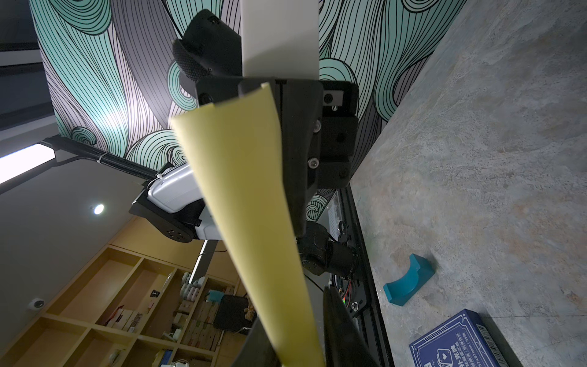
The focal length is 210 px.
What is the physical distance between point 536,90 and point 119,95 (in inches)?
35.64

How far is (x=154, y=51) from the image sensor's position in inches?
21.44

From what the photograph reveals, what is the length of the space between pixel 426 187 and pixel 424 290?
0.152m

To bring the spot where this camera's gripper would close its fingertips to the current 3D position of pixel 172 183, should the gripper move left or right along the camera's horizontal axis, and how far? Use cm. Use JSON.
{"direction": "left", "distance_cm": 19.0}

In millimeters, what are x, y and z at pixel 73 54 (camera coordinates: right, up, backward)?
(-610, 319, -556)

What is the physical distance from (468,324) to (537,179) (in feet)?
0.511

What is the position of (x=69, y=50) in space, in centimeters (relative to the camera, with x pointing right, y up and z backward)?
(-61.5, 32.5, -55.1)

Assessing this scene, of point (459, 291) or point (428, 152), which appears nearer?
point (459, 291)

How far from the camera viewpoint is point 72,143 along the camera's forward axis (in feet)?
2.280

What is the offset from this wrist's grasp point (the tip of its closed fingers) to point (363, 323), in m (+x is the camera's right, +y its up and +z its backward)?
(0.120, -0.195, -0.286)

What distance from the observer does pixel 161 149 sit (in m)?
0.709

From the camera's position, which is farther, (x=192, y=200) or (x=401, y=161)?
(x=401, y=161)

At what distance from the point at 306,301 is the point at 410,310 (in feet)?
1.013

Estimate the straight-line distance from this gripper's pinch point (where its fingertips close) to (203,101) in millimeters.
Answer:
123

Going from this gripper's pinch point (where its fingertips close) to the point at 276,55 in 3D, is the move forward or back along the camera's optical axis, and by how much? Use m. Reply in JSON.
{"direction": "forward", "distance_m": 0.029}

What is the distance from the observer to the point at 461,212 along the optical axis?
0.906ft

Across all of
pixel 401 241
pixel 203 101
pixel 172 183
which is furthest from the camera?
pixel 401 241

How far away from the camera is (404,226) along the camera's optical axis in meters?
0.368

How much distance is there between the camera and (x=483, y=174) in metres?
0.267

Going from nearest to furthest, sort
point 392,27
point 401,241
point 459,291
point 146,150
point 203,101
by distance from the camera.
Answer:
point 203,101, point 459,291, point 401,241, point 392,27, point 146,150

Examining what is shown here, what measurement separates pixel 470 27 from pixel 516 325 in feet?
1.476

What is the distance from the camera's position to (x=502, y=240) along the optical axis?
0.728 feet

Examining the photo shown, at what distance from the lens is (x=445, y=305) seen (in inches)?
10.00

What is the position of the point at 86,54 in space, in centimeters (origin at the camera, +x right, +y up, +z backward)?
(-57.5, 31.7, -55.5)

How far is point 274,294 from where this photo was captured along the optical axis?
0.203 ft

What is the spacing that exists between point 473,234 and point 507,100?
0.566ft
